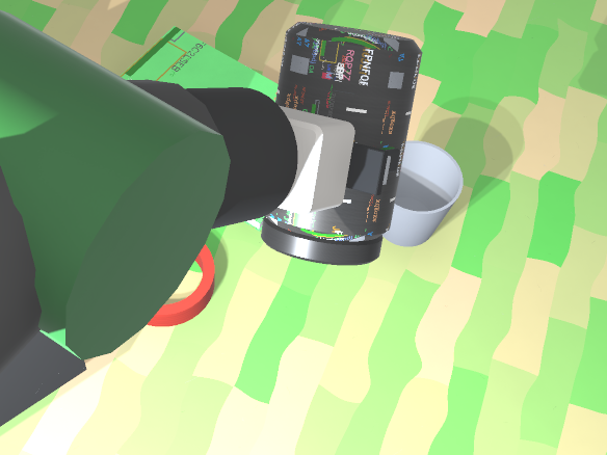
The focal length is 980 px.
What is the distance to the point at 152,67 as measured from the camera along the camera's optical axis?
1.07 meters

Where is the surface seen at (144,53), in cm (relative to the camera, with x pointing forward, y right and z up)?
(108.3, -17.6, 19.3)

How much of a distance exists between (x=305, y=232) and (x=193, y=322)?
0.39 m

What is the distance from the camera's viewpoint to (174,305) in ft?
2.97

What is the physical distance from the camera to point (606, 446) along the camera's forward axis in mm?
883

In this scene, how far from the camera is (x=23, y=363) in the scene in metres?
0.73

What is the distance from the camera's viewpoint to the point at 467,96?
1.10 metres

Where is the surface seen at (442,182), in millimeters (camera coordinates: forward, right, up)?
(973, 138, 45)

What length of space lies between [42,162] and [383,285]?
0.66 m

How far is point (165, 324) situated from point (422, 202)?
0.962 feet

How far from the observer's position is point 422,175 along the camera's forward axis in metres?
0.99

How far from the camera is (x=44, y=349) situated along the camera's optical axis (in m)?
0.74

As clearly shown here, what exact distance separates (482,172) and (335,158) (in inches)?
22.60

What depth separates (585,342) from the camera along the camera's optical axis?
3.083 feet
